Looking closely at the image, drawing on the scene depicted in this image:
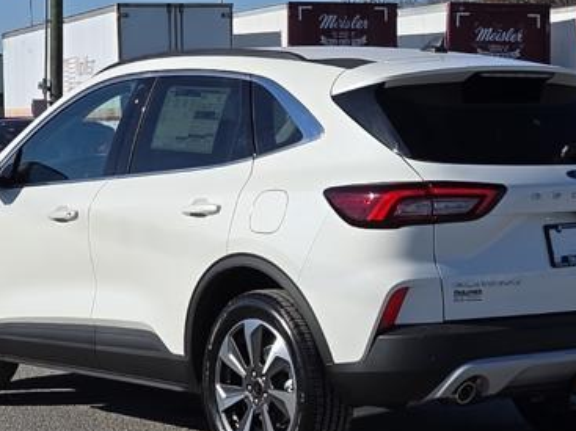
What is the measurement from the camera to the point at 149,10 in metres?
32.6

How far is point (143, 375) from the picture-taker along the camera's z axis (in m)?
7.04

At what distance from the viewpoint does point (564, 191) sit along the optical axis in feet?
20.5

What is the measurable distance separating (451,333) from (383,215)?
51 centimetres

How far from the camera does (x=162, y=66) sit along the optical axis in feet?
24.1

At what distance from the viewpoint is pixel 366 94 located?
6325 millimetres

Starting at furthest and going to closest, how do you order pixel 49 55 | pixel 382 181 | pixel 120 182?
pixel 49 55
pixel 120 182
pixel 382 181

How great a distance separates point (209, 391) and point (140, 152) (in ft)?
4.03

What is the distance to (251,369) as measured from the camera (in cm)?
646

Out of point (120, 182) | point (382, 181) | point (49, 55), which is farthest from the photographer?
point (49, 55)

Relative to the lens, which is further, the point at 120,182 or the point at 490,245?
the point at 120,182

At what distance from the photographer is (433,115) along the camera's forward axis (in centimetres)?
629

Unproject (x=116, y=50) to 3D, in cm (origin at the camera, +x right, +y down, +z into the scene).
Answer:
(-354, -341, 3273)

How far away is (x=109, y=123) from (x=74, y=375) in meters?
2.33

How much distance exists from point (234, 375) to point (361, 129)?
1191 millimetres

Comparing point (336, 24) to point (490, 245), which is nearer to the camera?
point (490, 245)

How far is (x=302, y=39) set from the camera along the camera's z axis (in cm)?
3729

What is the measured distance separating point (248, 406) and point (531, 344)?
1220 millimetres

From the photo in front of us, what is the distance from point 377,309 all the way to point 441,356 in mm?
304

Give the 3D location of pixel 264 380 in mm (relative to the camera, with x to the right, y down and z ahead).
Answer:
(-96, 673, 6387)

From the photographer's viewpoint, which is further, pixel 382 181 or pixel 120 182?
pixel 120 182

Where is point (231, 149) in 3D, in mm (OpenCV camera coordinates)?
(-242, -282, 6733)

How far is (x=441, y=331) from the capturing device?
19.4 feet
